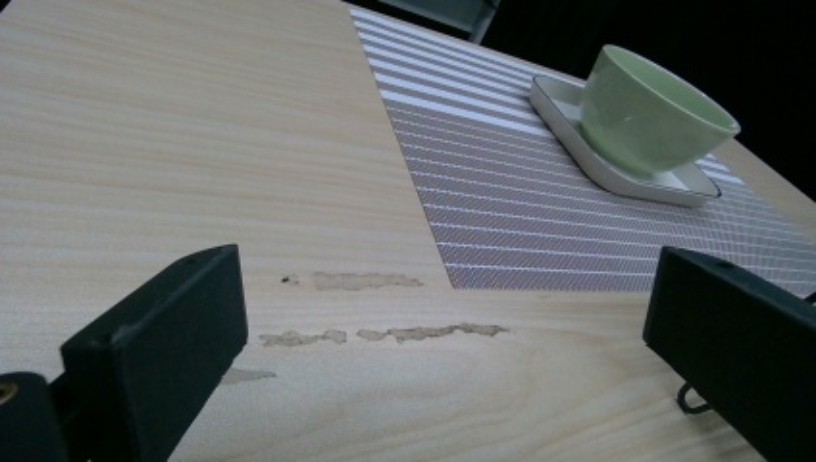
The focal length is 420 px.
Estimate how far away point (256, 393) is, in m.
0.12
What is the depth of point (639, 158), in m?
0.32
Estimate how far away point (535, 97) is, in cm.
36.4
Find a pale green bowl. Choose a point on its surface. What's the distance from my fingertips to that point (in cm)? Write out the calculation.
Where the fingertips would meet: at (443, 258), depth ~ 11.4 cm
Pale green bowl: at (653, 122), depth ~ 29.7 cm
Ahead = object depth - fingertip depth = 29.7 - 11.4 = 18.3 cm
Right of the fingertips ~ 16.6 cm
Down from the fingertips ~ -8.6 cm
Distance = sqrt(ahead**2 + right**2 + down**2) = sqrt(18.3**2 + 16.6**2 + (-8.6)**2) = 26.2 cm
